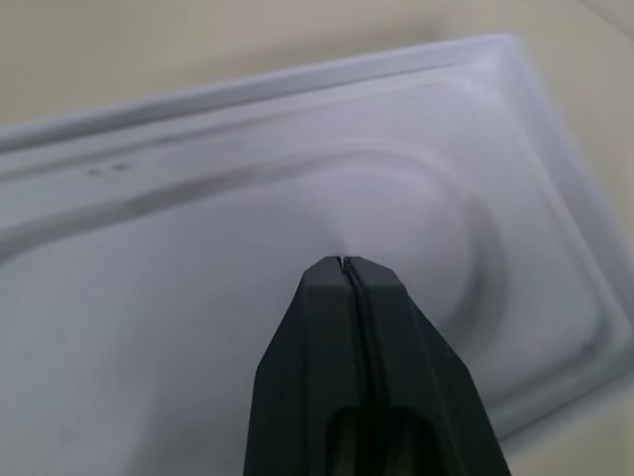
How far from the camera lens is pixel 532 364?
0.341 feet

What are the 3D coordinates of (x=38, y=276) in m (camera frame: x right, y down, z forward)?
(-0.057, 0.008, 0.088)

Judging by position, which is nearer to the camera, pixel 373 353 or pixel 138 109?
pixel 373 353

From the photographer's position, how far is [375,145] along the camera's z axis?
0.111m

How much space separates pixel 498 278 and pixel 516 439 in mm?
36

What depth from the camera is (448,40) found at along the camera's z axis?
0.119m

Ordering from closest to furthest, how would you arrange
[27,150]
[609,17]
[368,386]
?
[368,386] → [27,150] → [609,17]

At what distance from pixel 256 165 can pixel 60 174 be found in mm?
41

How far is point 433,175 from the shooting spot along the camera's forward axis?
115mm

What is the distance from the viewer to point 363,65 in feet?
0.365

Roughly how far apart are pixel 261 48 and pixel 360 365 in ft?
0.254

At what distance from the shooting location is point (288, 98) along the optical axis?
107mm

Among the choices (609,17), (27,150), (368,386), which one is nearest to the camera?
(368,386)

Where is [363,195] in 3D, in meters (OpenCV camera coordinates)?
(0.011, -0.010, 0.110)

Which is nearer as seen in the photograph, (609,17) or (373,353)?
(373,353)

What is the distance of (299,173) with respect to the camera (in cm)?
10.7

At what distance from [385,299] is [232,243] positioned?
41 mm

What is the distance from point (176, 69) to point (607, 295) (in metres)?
0.116

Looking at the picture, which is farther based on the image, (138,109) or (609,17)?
(609,17)

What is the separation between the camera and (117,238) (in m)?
0.093

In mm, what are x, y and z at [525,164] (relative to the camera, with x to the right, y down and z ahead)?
(55, -19, 120)

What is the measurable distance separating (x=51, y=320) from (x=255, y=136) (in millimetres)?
58

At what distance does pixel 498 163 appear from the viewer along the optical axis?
0.388ft
